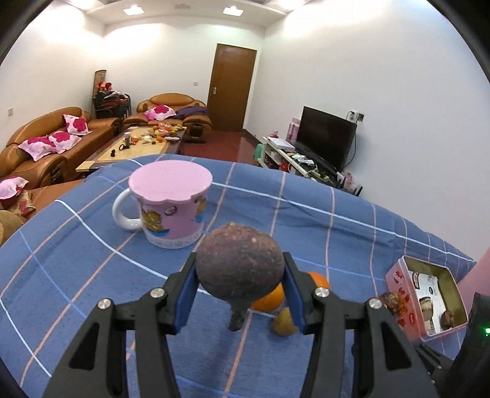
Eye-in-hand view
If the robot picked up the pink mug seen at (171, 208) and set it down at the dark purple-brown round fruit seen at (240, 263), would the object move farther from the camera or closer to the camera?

closer

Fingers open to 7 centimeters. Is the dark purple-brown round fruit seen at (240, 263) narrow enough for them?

Yes

